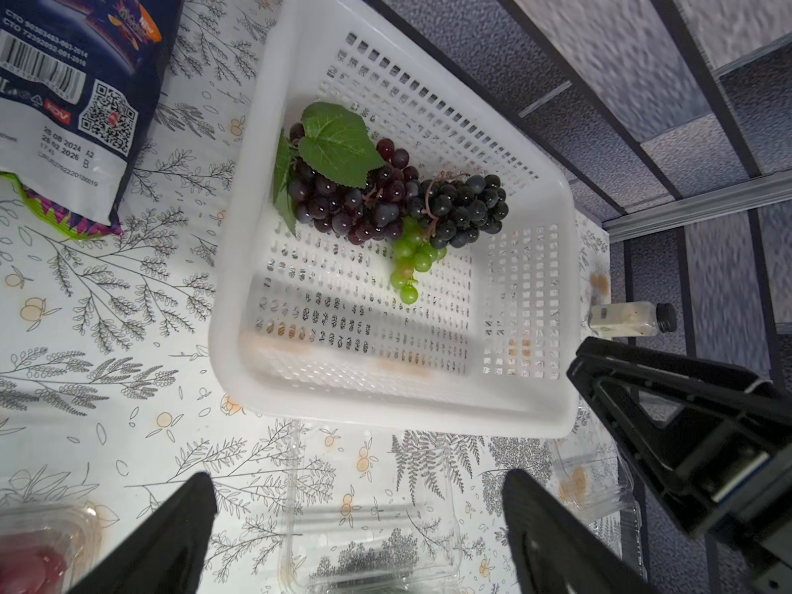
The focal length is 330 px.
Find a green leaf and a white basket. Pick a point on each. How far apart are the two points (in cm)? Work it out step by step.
Green leaf: pixel (337, 149), depth ≈ 26.3 cm
White basket: pixel (321, 349), depth ≈ 29.8 cm
Offset across the image ≈ 15.4 cm
Depth offset = 29.8 - 26.3 = 3.5 cm
Distance = √(offset across the image² + depth offset²) = √(15.4² + 3.5²) = 15.8 cm
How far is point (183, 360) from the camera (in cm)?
24.2
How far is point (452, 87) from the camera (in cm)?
28.0
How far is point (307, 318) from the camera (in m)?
0.29
